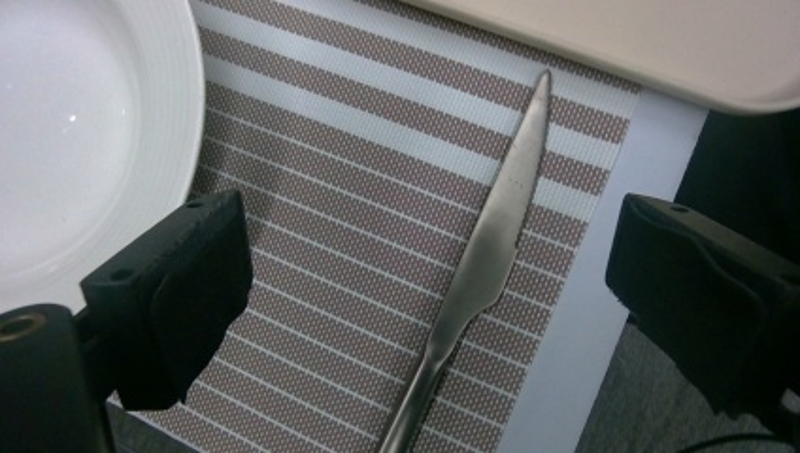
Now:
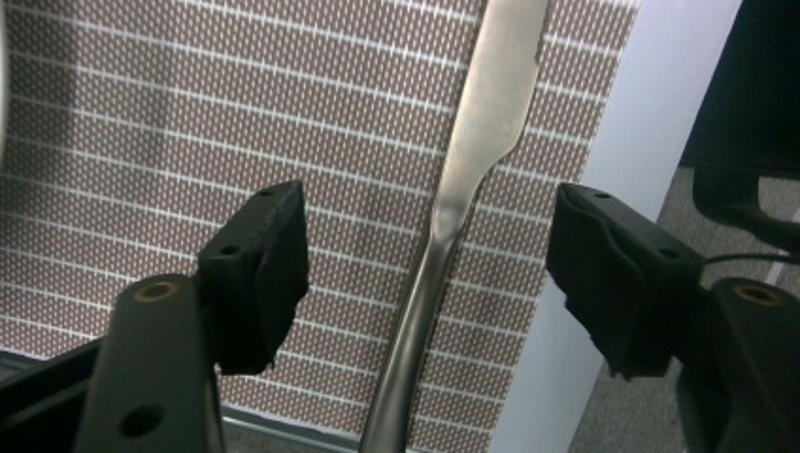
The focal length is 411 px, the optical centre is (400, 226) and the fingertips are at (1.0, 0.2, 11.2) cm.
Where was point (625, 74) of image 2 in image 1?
[579, 268]
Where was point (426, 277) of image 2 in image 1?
[417, 390]
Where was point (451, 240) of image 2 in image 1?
[440, 363]
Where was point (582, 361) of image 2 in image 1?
out of view
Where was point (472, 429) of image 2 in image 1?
out of view
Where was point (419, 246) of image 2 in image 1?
[415, 364]
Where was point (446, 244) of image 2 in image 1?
[435, 365]
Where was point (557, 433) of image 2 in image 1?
out of view
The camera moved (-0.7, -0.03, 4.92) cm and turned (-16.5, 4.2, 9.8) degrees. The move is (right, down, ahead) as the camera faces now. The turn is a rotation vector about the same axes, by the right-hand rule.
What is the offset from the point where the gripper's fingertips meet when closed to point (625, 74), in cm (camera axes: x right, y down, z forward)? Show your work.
In image 1: (579, 268)
Lens distortion: small
Without the rotation = (579, 268) rotated by (16.5, -4.2, -9.8) degrees = (542, 121)
Shift in x = 542 - 625 = -83 px
Pixels from centre = 542 - 400 = 142 px
Depth = (focal length · move right - pixels from centre · move ahead) / shift = (411 · (-0.7) - 142 · 4.92) / (-83) = (-287.7 - 698.64) / (-83) = -986.34 / (-83) = 11.9 cm
Right of the camera = (x - centre x) · depth / focal length = (625 - 400) · 11.9 / 411 = 6.5 cm
Down from the camera = (y - centre y) · depth / focal length = (74 - 226) · 11.9 / 411 = -4.4 cm
Offset = (right, down, depth) - fingertips = (6.5, -4.4, 11.9) - (1.0, 0.2, 11.2) = (5.5, -4.6, 0.7) cm
Between the fingers? no
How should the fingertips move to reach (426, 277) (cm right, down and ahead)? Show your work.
In image 1: (417, 390)
Lens distortion: small
Without the rotation = (417, 390) rotated by (16.5, -4.2, -9.8) degrees = (403, 262)
Shift in x = 403 - 426 = -23 px
Pixels from centre = 403 - 400 = 3 px
Depth = (focal length · move right - pixels from centre · move ahead) / shift = (411 · (-0.7) - 3 · 4.92) / (-23) = (-287.7 - 14.76) / (-23) = -302.46 / (-23) = 13.2 cm
Right of the camera = (x - centre x) · depth / focal length = (426 - 400) · 13.2 / 411 = 0.8 cm
Down from the camera = (y - centre y) · depth / focal length = (277 - 226) · 13.2 / 411 = 1.6 cm
Offset = (right, down, depth) - fingertips = (0.8, 1.6, 13.2) - (1.0, 0.2, 11.2) = (-0.2, 1.4, 2.0) cm
Between the fingers? no
